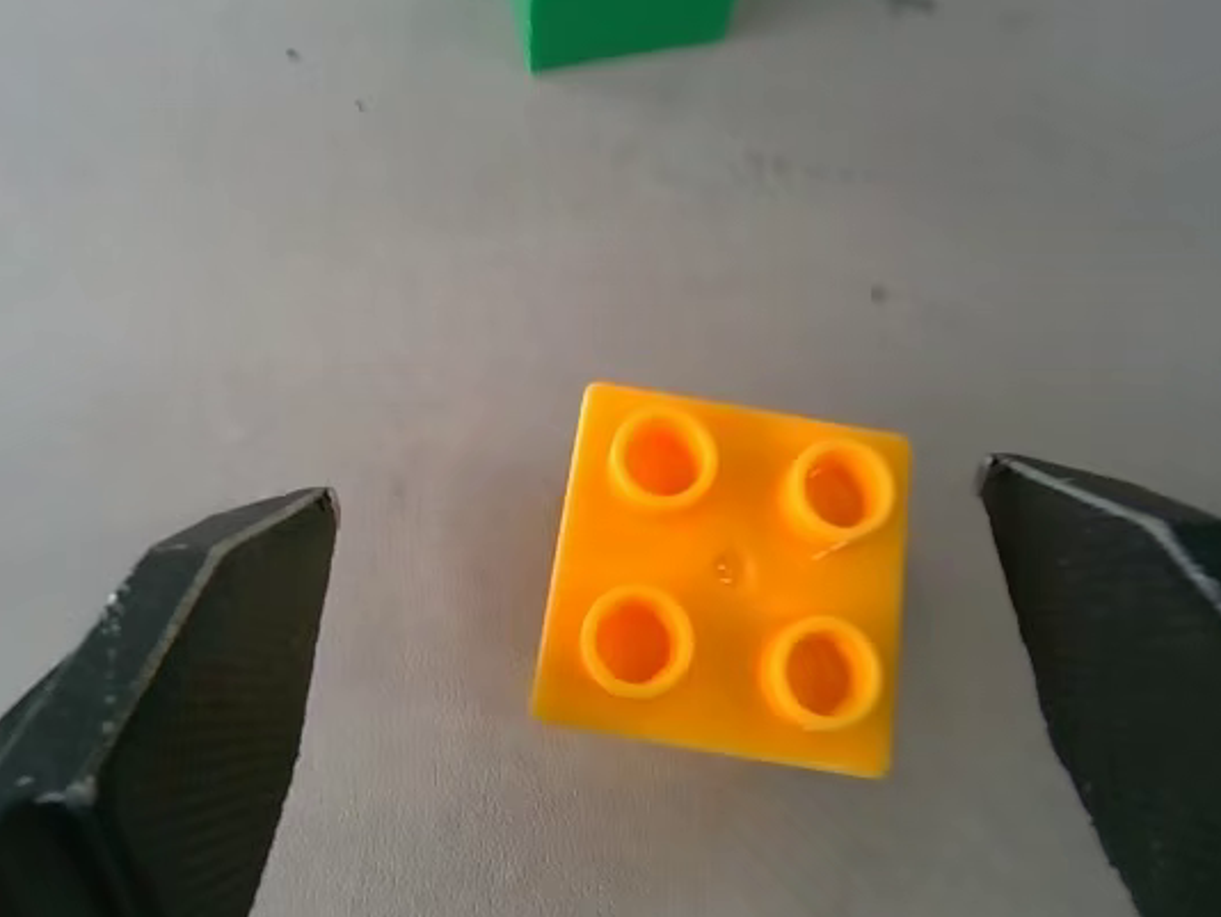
Input: How far away does the yellow cube near column 723, row 618 sit from the point where this was shot in millimeters? Answer in a sentence.
Output: Its depth is about 92 millimeters.
Input: teleop here, will the yellow cube near column 723, row 618 fit between the pads at 51 millimeters open?
Output: yes
